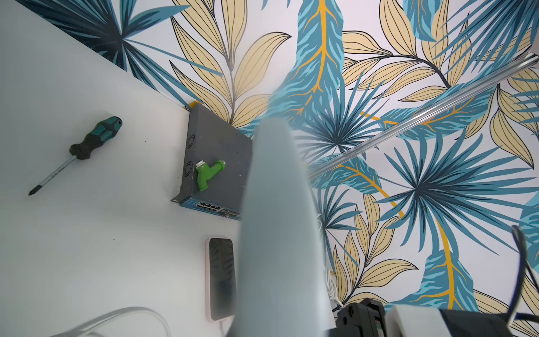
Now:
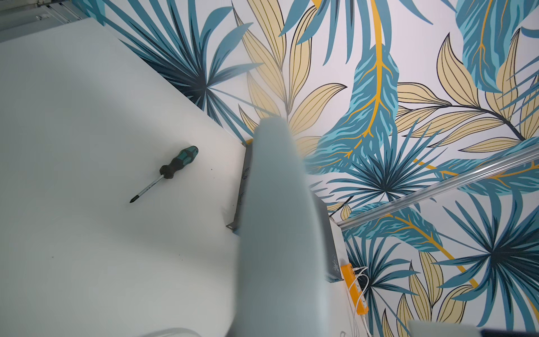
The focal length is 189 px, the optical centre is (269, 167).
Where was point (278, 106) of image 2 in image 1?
[218, 61]
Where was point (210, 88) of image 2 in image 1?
[127, 39]
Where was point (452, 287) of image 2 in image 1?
[386, 219]
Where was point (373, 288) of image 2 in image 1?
[326, 229]
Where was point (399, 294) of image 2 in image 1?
[346, 231]
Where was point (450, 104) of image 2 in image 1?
[391, 54]
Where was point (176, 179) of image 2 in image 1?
[96, 157]
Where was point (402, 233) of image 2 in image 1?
[351, 180]
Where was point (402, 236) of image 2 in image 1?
[351, 183]
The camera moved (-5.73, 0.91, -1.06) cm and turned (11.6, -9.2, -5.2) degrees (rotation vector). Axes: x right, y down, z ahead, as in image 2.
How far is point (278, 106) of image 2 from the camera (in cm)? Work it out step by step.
In image 1: (218, 61)
Lens distortion: small, but non-square pixels can throw off triangulation
Depth by eye ≈ 55.8 cm
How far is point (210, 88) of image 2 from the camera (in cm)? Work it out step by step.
In image 1: (127, 39)
Lens distortion: small, but non-square pixels can throw off triangulation
Depth by eye ≈ 51.8 cm
